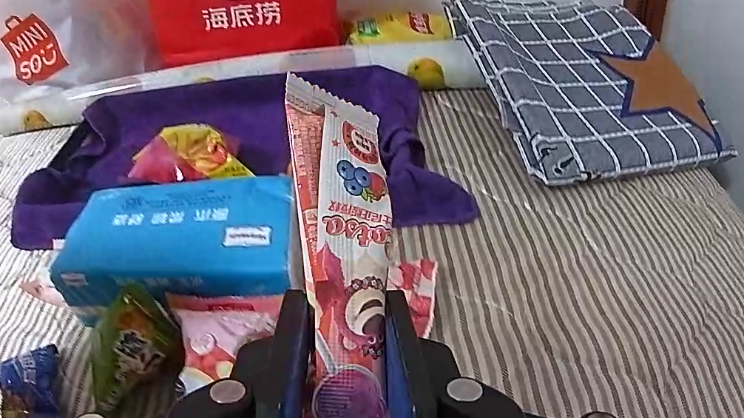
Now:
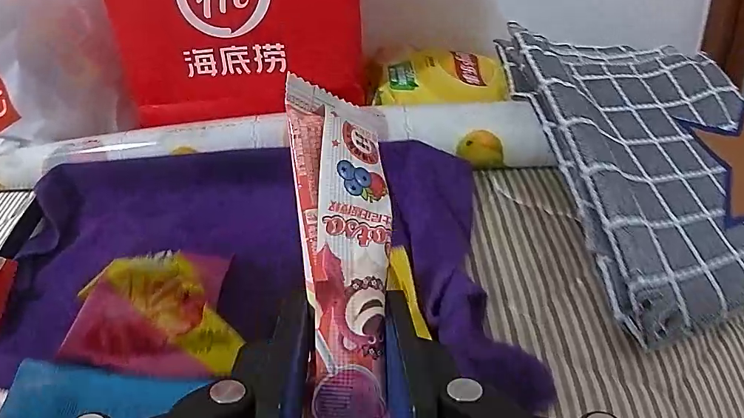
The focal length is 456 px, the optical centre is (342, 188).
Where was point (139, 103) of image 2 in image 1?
[166, 50]
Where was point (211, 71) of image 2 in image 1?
[224, 25]
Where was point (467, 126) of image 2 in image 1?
[415, 55]
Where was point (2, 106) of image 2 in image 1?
[52, 56]
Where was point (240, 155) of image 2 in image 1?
[247, 81]
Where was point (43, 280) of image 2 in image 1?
[92, 175]
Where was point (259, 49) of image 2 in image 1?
[260, 6]
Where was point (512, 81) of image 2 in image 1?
[455, 30]
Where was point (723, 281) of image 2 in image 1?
[618, 148]
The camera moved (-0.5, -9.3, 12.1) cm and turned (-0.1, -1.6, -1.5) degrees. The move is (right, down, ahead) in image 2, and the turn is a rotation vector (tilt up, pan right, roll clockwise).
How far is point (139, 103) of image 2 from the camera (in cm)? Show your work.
In image 1: (166, 50)
Lens distortion: too large to triangulate
Depth: about 41.2 cm
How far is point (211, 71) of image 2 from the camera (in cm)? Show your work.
In image 1: (224, 25)
Lens distortion: too large to triangulate
Depth: about 38.7 cm
